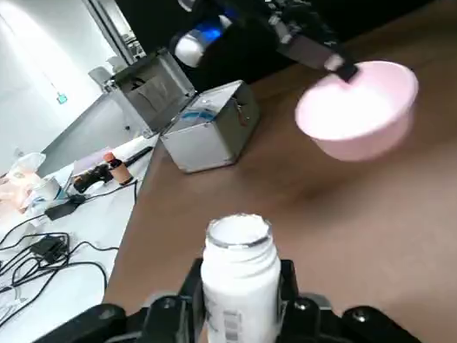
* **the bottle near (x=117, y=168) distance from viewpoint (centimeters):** 96.7
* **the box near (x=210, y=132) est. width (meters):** 0.281
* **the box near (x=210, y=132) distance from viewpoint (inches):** 29.8
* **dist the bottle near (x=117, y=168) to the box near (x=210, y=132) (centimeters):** 37.7
